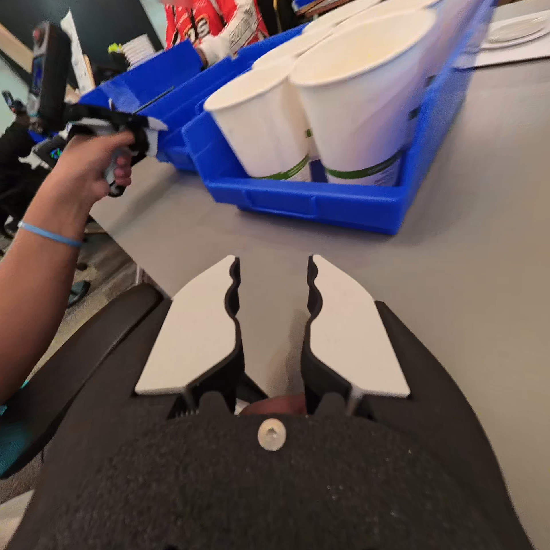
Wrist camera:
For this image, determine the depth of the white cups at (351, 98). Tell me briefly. From where the picture was taken, the white cups at (351, 98) is about 14.6 cm away.
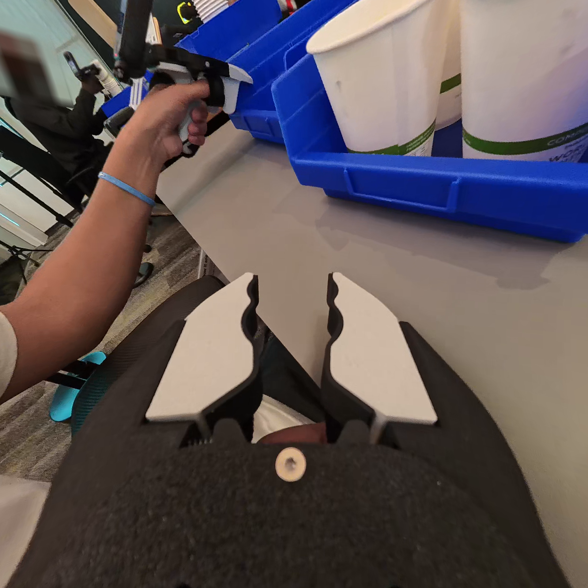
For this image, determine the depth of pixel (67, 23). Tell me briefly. From where the picture was taken, pixel (67, 23) is about 310.9 cm away.
